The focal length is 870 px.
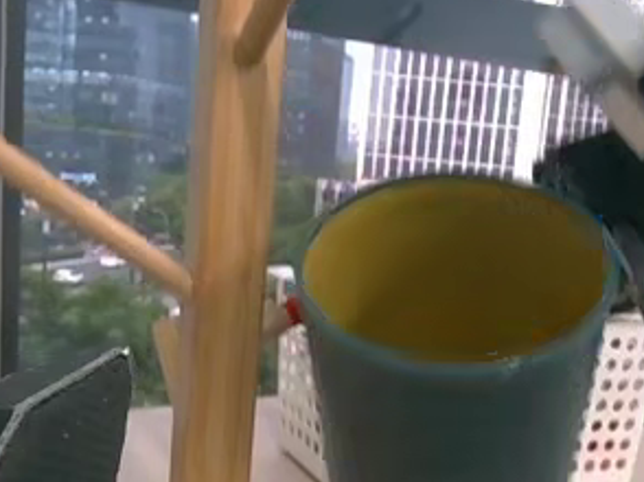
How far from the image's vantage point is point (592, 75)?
9.56 inches

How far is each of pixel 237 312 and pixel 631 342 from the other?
16.76 inches

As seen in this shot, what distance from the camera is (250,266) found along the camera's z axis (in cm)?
24.8

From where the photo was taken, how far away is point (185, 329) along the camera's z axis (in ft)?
0.828

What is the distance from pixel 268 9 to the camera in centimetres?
22.3

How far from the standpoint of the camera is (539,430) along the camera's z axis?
20.6cm

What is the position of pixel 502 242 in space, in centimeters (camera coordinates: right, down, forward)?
(5.2, 0.1, 24.6)

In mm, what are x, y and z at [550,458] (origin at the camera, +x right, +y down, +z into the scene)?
(59, 56, 217)

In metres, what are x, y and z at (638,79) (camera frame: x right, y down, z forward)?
(0.086, -0.044, 0.235)

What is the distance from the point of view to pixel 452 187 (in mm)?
244

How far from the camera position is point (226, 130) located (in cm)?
24.1

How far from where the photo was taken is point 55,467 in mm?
77

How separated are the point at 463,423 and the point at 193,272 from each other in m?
0.090

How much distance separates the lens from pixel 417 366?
193 millimetres

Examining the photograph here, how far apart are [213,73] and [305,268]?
0.059 m
